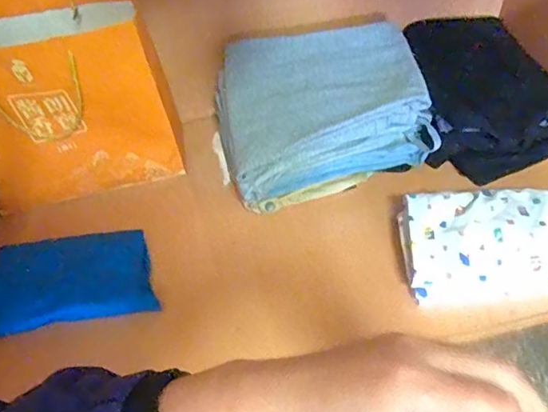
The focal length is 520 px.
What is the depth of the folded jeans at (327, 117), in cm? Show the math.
Opposite edges: (219, 136), (423, 76)
Real size ≈ 35.4 cm
Size in pixels = √((423 − 219)² + (136 − 76)²) = 213 px
Depth = focal length × real size / size in pixels = 520 × 35.4 / 213 = 86.4 cm
